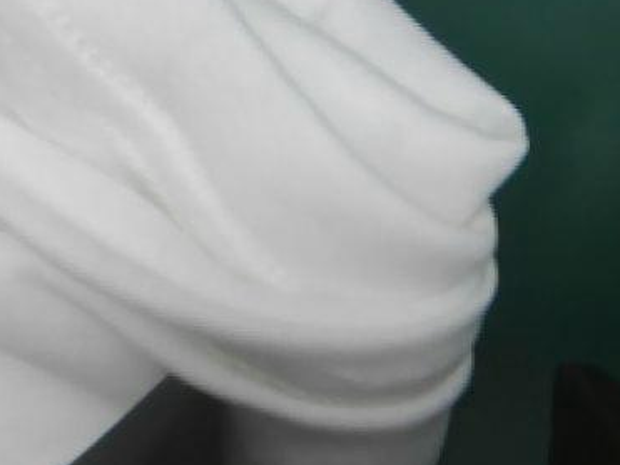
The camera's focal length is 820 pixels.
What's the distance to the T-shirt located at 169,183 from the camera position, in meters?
0.106 meters.
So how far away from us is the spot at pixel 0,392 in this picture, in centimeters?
12.3 centimeters.
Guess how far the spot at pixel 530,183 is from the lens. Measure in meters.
0.127 meters.
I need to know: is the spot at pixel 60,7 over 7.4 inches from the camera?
No.
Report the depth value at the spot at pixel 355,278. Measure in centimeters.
10.4 centimeters.
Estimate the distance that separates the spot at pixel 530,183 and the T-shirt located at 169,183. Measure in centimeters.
5.6 centimeters.
